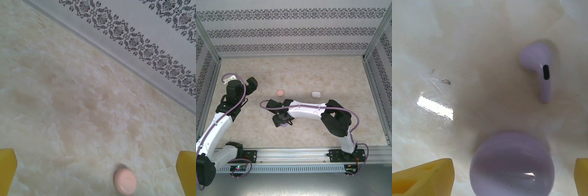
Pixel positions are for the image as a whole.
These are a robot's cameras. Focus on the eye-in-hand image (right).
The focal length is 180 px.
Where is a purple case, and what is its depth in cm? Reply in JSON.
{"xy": [512, 173], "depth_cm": 9.7}
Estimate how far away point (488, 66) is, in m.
0.103
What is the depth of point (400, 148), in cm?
11.6
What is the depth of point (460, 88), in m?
0.106
